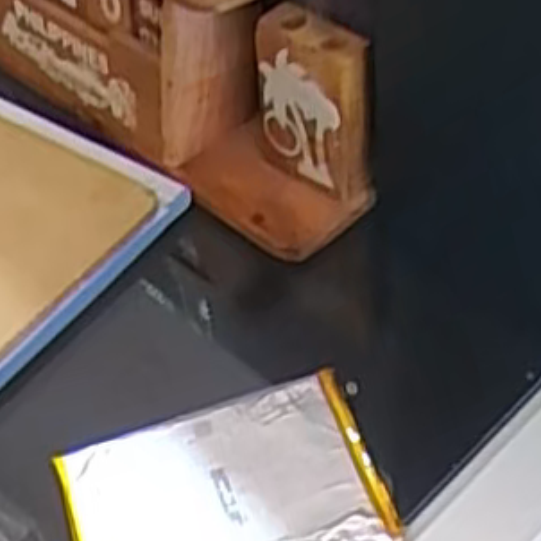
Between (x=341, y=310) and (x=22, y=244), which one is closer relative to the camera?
(x=22, y=244)

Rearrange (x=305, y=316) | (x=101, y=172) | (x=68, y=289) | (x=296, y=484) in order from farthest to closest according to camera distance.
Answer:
(x=305, y=316) → (x=101, y=172) → (x=68, y=289) → (x=296, y=484)

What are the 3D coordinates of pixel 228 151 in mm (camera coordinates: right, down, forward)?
(-15, -42, 407)

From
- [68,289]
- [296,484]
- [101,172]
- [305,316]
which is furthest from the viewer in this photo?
[305,316]

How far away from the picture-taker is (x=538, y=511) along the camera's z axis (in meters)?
0.311

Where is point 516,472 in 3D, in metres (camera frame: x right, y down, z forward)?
(0.070, 0.057, 0.317)

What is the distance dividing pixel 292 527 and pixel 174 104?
15.9 centimetres

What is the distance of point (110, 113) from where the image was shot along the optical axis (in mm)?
422

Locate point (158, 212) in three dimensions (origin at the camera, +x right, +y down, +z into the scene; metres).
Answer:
(-0.039, -0.020, 0.394)

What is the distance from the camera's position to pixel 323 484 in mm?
324

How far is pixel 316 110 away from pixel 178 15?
0.054 meters

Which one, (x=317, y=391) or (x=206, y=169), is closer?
(x=317, y=391)

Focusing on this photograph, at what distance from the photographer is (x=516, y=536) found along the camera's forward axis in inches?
12.24

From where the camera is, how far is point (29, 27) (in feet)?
1.417

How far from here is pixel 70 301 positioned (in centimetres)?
37.2

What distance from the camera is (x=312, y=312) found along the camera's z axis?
1.484ft

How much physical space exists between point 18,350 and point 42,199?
6.0cm

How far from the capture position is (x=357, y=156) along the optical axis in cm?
37.9

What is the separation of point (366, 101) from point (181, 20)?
6.5 cm

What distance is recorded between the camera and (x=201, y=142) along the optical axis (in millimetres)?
410

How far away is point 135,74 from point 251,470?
0.493 ft
